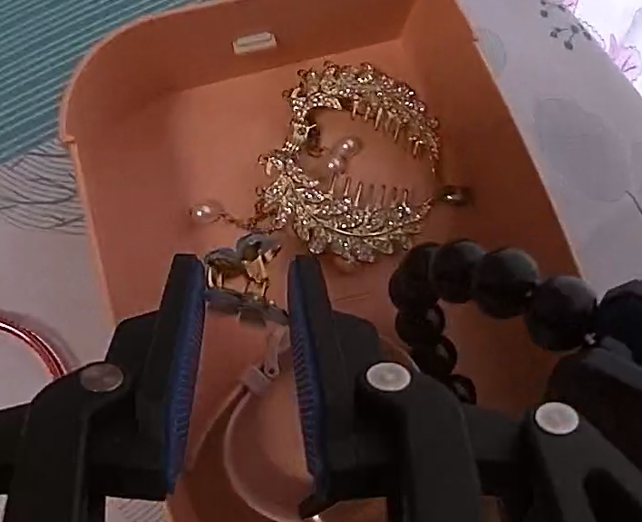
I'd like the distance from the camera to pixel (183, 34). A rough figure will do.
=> 6 in.
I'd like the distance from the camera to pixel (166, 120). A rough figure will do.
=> 7 in.
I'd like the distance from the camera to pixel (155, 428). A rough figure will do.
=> 3 in.
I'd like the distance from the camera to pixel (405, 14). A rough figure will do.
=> 8 in.
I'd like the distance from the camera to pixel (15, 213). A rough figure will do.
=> 7 in.
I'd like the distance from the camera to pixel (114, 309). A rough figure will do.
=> 5 in.
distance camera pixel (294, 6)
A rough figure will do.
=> 7 in.
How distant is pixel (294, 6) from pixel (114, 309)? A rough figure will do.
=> 4 in.
